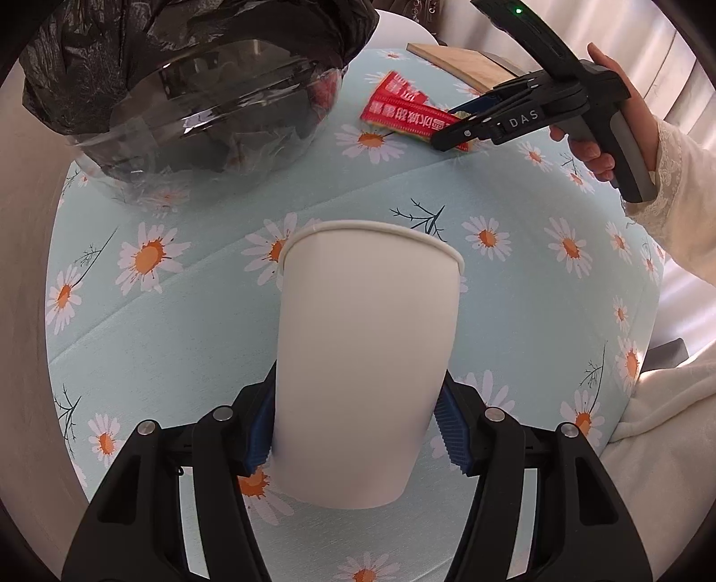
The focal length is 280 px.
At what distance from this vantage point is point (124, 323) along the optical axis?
0.13m

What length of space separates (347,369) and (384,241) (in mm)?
39

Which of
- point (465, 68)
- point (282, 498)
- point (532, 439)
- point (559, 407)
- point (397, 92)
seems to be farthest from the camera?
point (465, 68)

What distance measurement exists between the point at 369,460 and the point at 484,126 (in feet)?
0.69

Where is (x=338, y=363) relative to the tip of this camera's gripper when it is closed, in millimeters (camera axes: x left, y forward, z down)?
(5, -53, -14)

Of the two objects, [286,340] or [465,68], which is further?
[465,68]

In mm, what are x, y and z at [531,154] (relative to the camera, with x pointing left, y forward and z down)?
(-209, 252, -163)

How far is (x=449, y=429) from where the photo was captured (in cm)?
8.3

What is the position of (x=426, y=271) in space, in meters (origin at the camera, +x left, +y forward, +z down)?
(-0.021, 0.084, -0.006)

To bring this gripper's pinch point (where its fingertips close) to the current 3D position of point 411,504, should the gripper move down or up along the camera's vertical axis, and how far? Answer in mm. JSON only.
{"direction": "down", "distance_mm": 79}

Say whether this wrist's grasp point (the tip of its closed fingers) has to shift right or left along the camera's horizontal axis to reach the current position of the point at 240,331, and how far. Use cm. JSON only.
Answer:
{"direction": "left", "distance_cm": 6.4}

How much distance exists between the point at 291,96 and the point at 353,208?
0.09m

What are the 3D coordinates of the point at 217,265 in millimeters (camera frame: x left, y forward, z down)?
(86, 155, -16)

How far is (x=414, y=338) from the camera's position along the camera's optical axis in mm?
82

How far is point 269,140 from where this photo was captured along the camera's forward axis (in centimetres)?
15.3

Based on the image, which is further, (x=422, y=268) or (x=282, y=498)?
(x=282, y=498)

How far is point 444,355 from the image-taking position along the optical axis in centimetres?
9.0

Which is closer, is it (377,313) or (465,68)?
(377,313)

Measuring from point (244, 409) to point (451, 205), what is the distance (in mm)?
190

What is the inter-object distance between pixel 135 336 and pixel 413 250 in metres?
0.17

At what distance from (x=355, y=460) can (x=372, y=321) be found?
1.77 inches

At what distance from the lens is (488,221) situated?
194 millimetres

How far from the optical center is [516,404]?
139mm

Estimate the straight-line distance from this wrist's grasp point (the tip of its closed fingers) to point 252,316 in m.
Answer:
0.06

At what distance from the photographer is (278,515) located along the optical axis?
0.10m

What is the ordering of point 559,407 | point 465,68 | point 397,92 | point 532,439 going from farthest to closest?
point 465,68 → point 397,92 → point 559,407 → point 532,439

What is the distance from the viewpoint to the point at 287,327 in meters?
0.09
